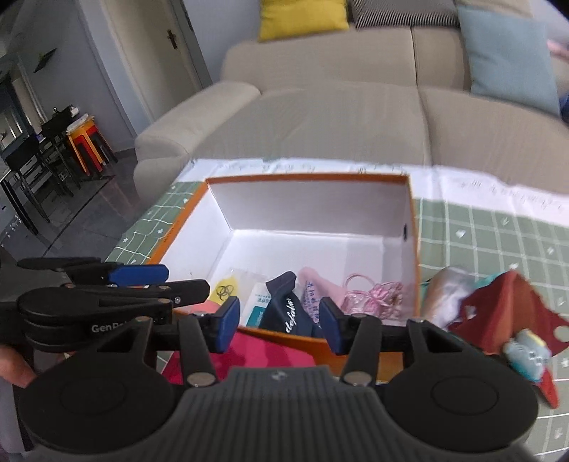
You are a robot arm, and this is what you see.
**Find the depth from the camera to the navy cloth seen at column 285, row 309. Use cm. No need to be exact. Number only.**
25

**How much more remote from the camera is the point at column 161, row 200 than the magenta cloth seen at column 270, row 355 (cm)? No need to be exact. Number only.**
43

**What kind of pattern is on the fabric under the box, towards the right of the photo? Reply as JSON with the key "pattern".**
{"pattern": "floral"}

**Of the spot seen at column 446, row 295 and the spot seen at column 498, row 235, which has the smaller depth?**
spot seen at column 446, row 295

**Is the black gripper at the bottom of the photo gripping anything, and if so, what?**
Nothing clearly gripped

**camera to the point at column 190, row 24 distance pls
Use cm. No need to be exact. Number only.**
194

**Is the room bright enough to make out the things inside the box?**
Yes, the scene is well lit and the items inside the box are easy to see.

